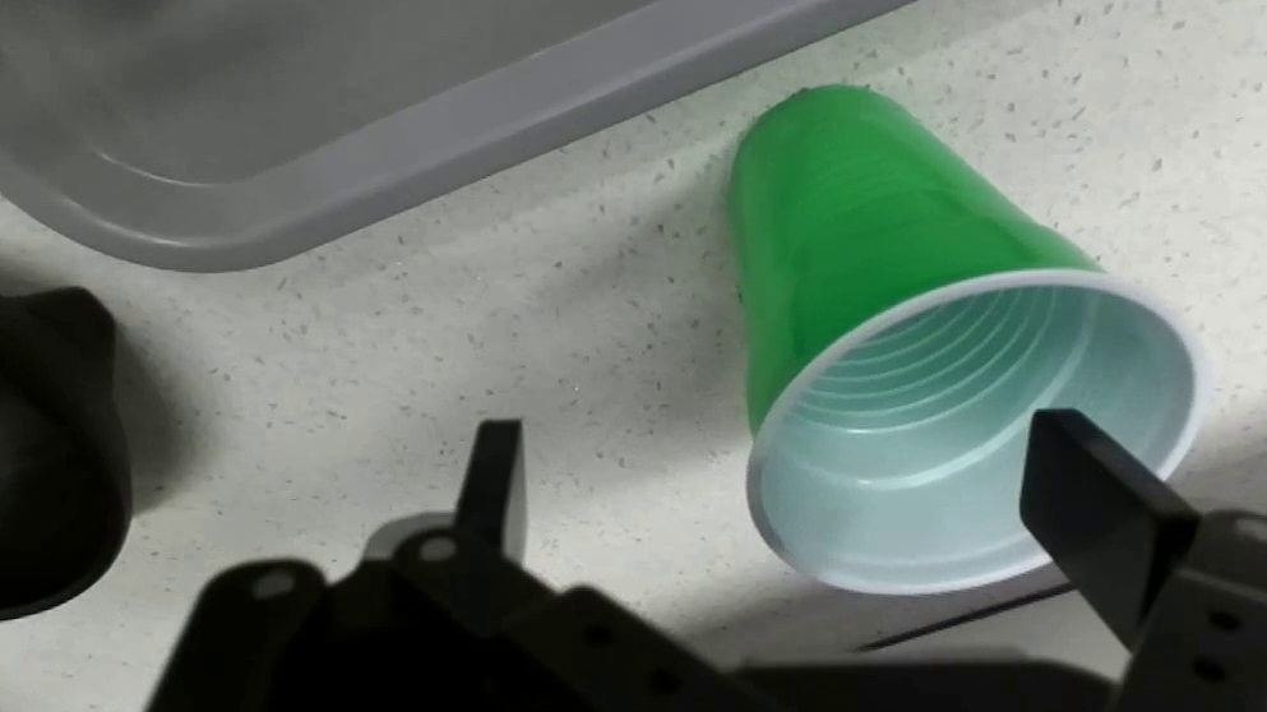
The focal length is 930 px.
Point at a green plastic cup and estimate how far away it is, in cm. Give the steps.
Pixel: (924, 244)
Edges: (773, 548), (1025, 215)
Size in pixels = √((1025 − 773)² + (548 − 215)²) = 418 px
Real size ≈ 8.7 cm
Depth = focal length × real size ÷ size in pixels = 930 × 8.7 ÷ 418 = 19.4 cm
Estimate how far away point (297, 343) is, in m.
0.308
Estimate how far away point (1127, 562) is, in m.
0.129
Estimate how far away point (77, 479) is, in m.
0.293
